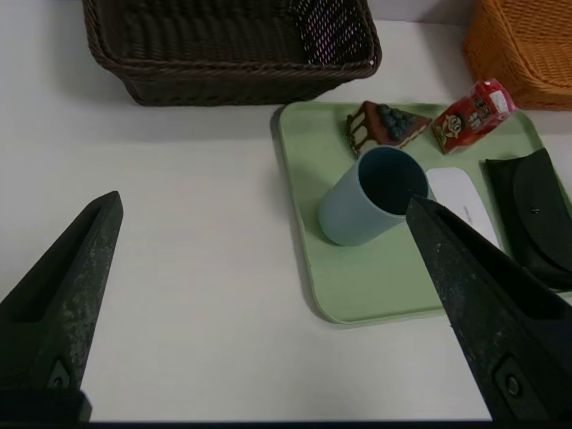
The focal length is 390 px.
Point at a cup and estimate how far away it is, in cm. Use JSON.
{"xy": [362, 206], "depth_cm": 33.5}
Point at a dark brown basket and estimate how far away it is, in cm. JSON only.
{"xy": [285, 48], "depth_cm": 50.7}
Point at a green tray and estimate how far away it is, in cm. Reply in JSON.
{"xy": [373, 288], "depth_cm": 41.0}
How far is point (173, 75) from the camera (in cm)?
35.5
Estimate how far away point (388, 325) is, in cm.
39.9
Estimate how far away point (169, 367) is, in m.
0.347
